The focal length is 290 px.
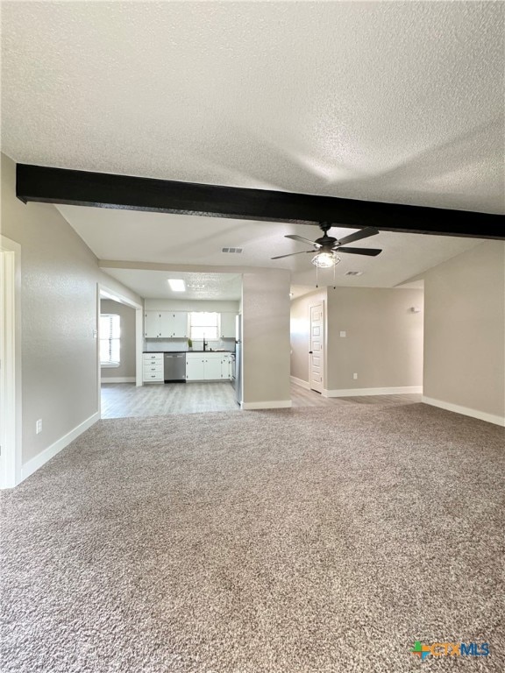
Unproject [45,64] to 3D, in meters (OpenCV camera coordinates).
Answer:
(-1.10, -1.44, 1.51)

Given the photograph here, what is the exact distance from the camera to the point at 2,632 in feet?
3.96

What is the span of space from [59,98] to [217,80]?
3.22 ft

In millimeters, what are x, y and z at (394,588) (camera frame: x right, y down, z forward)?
(709, 1263, 1430)

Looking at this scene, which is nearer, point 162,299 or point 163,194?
point 163,194

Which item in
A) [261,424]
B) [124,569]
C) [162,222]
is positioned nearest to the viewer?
[124,569]

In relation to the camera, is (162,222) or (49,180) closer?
(49,180)

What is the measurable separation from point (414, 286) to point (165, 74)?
6.51m

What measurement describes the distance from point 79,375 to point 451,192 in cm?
480

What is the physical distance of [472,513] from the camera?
2.05 meters

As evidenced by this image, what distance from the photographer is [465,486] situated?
2430 mm

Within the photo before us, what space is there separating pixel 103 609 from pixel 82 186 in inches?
115

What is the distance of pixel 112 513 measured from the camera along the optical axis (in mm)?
2055

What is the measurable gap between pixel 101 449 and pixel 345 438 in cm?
292

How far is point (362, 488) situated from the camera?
239 cm

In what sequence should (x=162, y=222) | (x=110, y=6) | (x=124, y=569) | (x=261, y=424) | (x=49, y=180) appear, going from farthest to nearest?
(x=261, y=424) → (x=162, y=222) → (x=49, y=180) → (x=124, y=569) → (x=110, y=6)

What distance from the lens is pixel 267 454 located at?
3.11 metres

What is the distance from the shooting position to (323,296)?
6.48 meters

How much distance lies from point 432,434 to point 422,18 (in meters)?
4.01

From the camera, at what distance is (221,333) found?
8914mm

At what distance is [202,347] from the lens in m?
8.89

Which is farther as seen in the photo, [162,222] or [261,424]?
[261,424]

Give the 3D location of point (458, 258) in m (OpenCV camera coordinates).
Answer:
(3.52, -1.34, 4.89)
